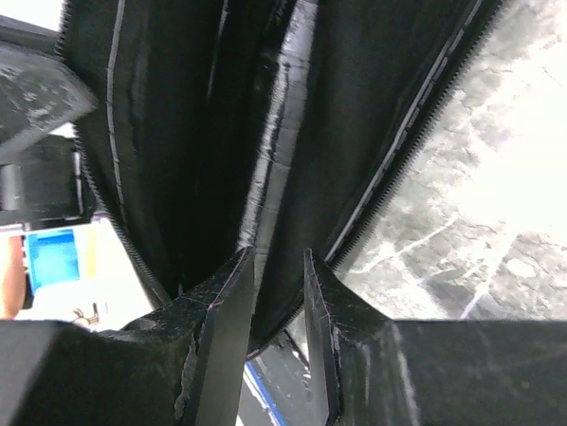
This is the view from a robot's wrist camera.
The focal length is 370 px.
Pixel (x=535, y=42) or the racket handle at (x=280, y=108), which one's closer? Pixel (x=535, y=42).
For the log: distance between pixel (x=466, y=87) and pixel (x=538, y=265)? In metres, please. Approx. 0.067m.
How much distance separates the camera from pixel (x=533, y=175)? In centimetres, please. Approx. 11.9cm.
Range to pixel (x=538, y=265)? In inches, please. Approx. 4.7in.
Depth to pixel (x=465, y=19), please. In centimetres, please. Approx. 12.8cm.
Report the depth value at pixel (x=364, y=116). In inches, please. Approx. 6.2in.
